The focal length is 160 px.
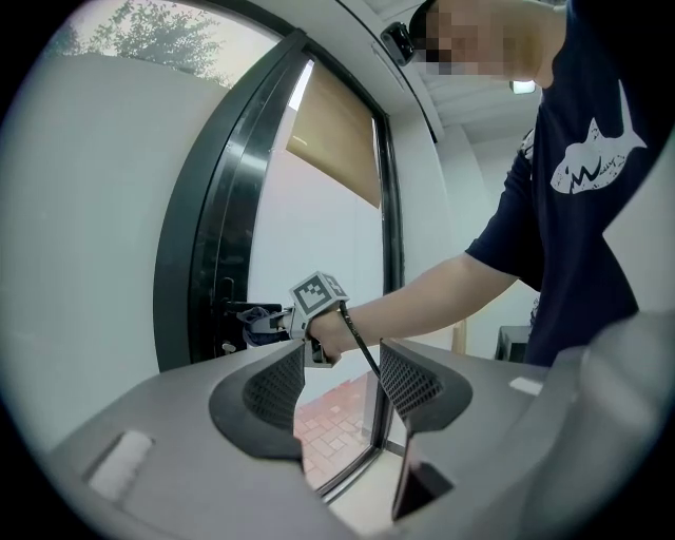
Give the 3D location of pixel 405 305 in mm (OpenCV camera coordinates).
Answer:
(105, 57, 236)

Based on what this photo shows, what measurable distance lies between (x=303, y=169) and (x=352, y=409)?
1081mm

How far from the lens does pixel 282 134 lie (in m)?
0.422

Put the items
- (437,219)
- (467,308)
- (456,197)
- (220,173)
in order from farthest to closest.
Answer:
(456,197) > (437,219) > (220,173) > (467,308)

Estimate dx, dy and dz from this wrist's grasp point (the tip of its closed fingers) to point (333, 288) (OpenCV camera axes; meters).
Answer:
(-0.016, -0.019, 0.165)

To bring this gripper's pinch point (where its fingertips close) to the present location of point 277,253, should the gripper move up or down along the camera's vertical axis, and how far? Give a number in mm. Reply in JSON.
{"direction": "up", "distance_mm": 96}

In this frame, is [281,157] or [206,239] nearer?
[206,239]

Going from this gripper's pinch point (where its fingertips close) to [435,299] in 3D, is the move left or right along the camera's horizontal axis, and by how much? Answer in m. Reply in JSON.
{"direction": "right", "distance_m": 0.141}

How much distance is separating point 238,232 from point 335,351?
1.070 feet

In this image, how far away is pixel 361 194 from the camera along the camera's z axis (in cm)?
70.7

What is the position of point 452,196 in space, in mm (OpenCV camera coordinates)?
(945, -599, 1085)

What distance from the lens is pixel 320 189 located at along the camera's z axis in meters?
0.539

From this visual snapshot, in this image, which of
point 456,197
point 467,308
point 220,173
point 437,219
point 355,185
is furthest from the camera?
point 456,197

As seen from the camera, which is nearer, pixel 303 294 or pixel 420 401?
pixel 420 401

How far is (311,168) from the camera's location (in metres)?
0.510

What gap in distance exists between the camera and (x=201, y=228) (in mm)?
247

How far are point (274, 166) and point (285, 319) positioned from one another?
433 mm

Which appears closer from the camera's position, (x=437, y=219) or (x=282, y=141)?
(x=282, y=141)

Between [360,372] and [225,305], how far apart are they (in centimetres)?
67.3

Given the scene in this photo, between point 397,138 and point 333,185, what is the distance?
78.6 cm

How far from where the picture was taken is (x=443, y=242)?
2.520 ft

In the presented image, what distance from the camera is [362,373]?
27.51 inches

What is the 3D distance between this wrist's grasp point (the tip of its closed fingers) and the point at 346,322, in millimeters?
144

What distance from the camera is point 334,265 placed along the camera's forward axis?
22.98 inches

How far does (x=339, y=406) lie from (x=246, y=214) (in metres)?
0.805

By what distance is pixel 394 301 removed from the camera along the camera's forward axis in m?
0.246

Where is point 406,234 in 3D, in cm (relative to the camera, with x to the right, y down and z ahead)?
(40.1, -20.3, 88.7)
